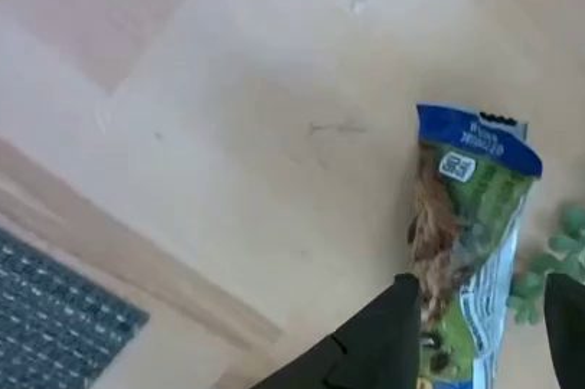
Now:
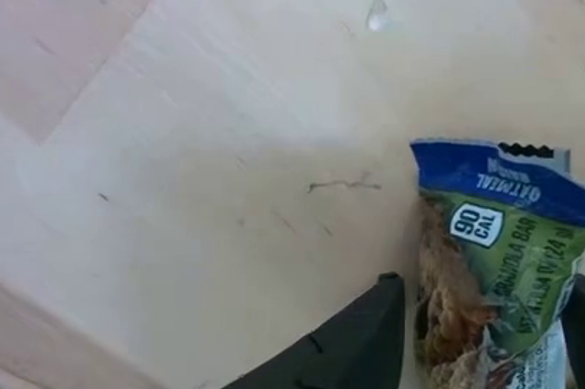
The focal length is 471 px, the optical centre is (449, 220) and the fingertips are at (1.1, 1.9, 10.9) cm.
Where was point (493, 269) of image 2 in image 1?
[465, 198]
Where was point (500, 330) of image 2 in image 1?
[466, 241]
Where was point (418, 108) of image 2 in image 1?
[391, 71]
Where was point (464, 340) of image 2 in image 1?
[440, 245]
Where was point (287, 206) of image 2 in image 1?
[297, 144]
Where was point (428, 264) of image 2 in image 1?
[420, 190]
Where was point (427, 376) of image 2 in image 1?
[411, 268]
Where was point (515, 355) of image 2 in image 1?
[474, 260]
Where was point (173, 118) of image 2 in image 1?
[208, 78]
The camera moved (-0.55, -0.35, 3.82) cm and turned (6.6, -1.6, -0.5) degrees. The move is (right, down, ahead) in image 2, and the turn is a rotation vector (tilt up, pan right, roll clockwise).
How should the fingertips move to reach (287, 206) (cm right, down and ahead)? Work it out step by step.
In image 1: (297, 144)
Lens distortion: small
Corrected for the turn = (297, 144) rotated by (-6.6, 1.6, 0.5) degrees = (314, 198)
Disparity in x = 314 - 287 = 27 px
Pixels from centre = 314 - 449 = -135 px
Depth = (focal length * move right - pixels from centre * move ahead) / disparity = (471 * (-0.55) - (-135) * 3.82) / 27 = (-259.05 - (-515.7)) / 27 = 256.65 / 27 = 9.5 cm
Right of the camera = (x - centre x) * depth / focal length = (287 - 449) * 9.5 / 471 = -3.3 cm
Down from the camera = (y - centre y) * depth / focal length = (206 - 220) * 9.5 / 471 = -0.3 cm
From the fingertips = (right, down, depth) - fingertips = (-3.3, -0.3, 9.5) - (1.1, 1.9, 10.9) = (-4.4, -2.2, -1.4) cm
Between the fingers? no
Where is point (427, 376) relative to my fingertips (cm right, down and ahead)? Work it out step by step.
In image 1: (411, 268)
Lens distortion: small
Corrected for the turn = (411, 268) rotated by (-6.6, 1.6, 0.5) degrees = (423, 323)
Disparity in y = 323 - 376 = -53 px
Pixels from centre = 323 - 220 = 103 px
Depth = (focal length * move down - pixels from centre * move ahead) / disparity = (471 * (-0.35) - 103 * 3.82) / (-53) = (-164.85 - 393.46) / (-53) = -558.31 / (-53) = 10.5 cm
Right of the camera = (x - centre x) * depth / focal length = (427 - 449) * 10.5 / 471 = -0.5 cm
Down from the camera = (y - centre y) * depth / focal length = (376 - 220) * 10.5 / 471 = 3.5 cm
From the fingertips = (right, down, depth) - fingertips = (-0.5, 3.5, 10.5) - (1.1, 1.9, 10.9) = (-1.6, 1.6, -0.4) cm
Between the fingers? maybe
